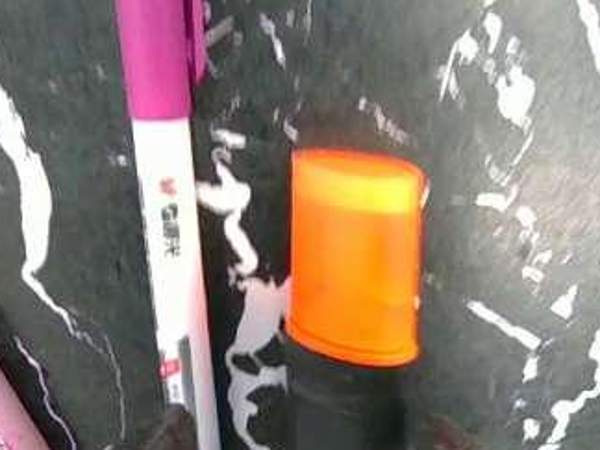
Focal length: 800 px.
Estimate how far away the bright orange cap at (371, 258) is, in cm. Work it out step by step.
Real span: about 2.2 cm
Edges: (291, 256), (417, 260)
Span in pixels = sqrt((417 - 291)^2 + (260 - 256)^2) = 126 px
Distance from the camera = focal length * real span / span in pixels = 800 * 2.2 / 126 = 14.0 cm
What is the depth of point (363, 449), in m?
0.151
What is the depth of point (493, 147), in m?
0.147
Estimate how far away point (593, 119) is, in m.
0.144
